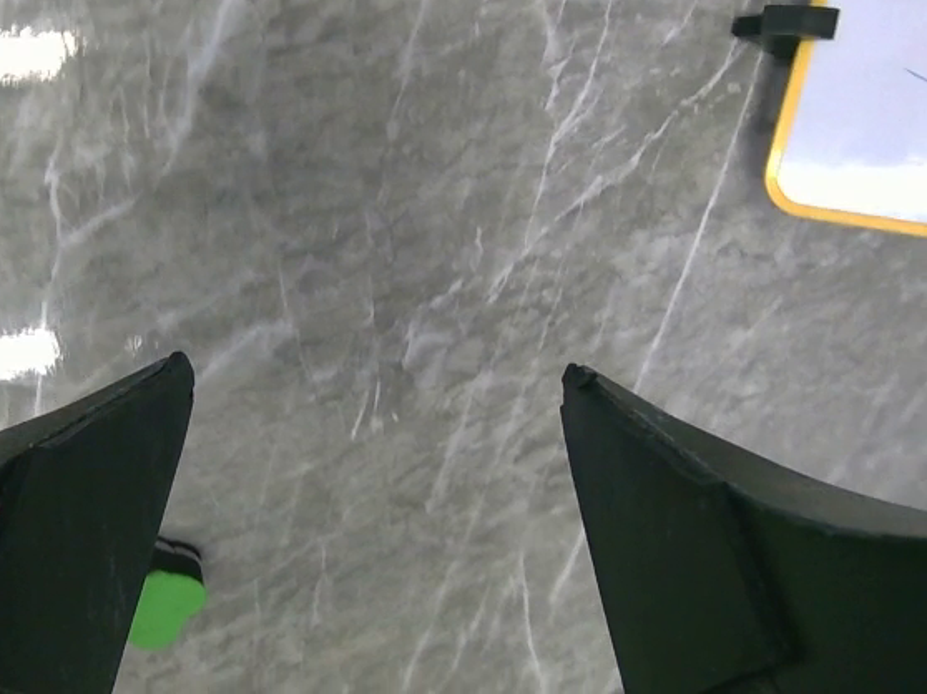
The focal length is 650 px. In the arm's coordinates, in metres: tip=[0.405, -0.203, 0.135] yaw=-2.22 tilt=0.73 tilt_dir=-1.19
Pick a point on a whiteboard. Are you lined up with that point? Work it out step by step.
Whiteboard: at (851, 161)
Spot straight below the gripper: (260, 267)
Offset right in the image ~ 0.272 m
Offset up in the image ~ 0.038 m
Image right, in the arm's axes = (cos(yaw), sin(yaw)) = (cos(-2.22), sin(-2.22)) = (-0.605, -0.797)
Image up, in the arm's axes = (-sin(yaw), cos(yaw)) = (0.797, -0.605)
Move = offset right * image right + offset up * image up = 0.272 * (-0.605, -0.797) + 0.038 * (0.797, -0.605) = (-0.134, -0.240) m
Target = tip + move = (0.405, -0.203) + (-0.134, -0.240) = (0.271, -0.443) m
Length of the move = sqrt((-0.134)**2 + (-0.240)**2) = 0.275 m
Lined up (within 0.02 m)? 0.275 >= 0.02, so no
